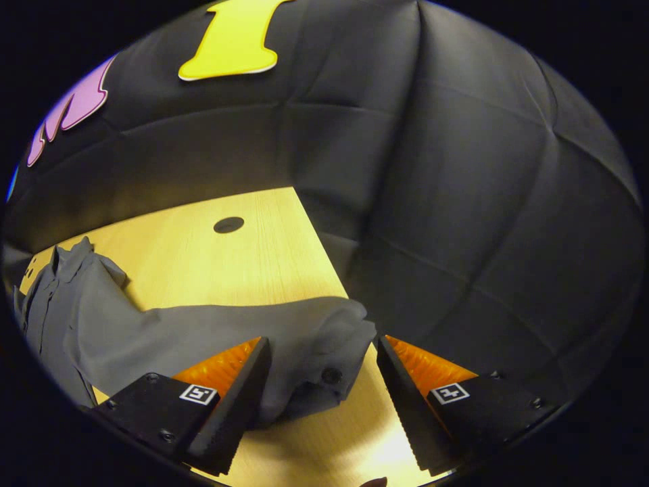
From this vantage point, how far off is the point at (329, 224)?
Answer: 51 cm
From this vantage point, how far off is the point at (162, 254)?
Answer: 27 cm
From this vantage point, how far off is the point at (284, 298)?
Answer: 22 cm
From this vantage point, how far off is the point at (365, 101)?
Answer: 34 cm
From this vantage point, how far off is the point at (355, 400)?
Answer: 13 cm
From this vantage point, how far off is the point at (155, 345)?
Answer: 14 cm
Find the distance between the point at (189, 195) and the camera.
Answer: 39 cm
